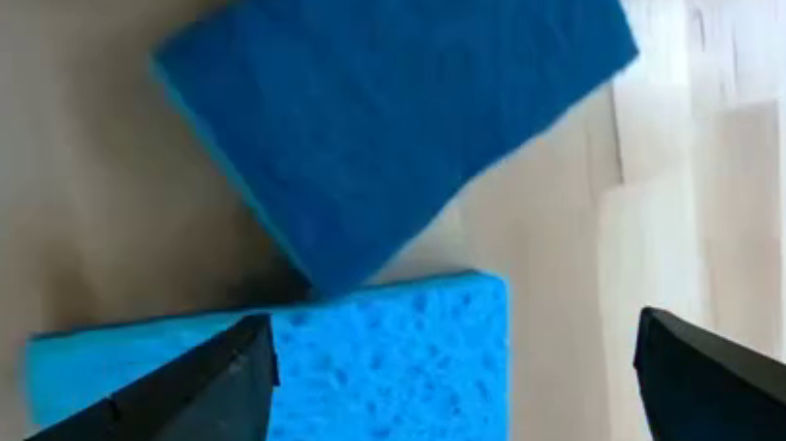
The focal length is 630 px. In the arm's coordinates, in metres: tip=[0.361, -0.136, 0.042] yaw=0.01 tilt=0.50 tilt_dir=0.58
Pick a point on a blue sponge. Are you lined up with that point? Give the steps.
Blue sponge: at (388, 68)
Going straight down, the gripper lands at: (382, 310)
Error right in the image: about 0.000 m
Error up in the image: about 0.055 m
Image right, in the arm's axes = (cos(yaw), sin(yaw)) = (cos(0.01), sin(0.01)) = (1.000, 0.010)
Image up, in the arm's axes = (-sin(yaw), cos(yaw)) = (-0.010, 1.000)
Move = error right * image right + error up * image up = 0.000 * (1.000, 0.010) + 0.055 * (-0.010, 1.000) = (-0.001, 0.055) m
Goal = tip + move = (0.361, -0.136) + (-0.001, 0.055) = (0.360, -0.081) m
Distance to move = sqrt((-0.001)^2 + 0.055^2) = 0.055 m
Lined up (within 0.02 m)? 0.055 >= 0.02, so no
